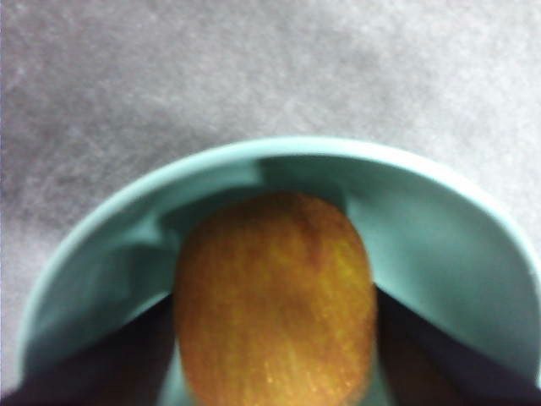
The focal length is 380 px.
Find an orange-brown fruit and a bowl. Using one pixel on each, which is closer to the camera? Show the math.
Orange-brown fruit: at (275, 291), depth ≈ 9.0 cm
Bowl: at (448, 253), depth ≈ 12.9 cm
Depths: 9.0 < 12.9
Closer: orange-brown fruit
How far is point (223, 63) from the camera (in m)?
0.117
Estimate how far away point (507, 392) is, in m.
0.068
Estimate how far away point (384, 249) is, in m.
0.138
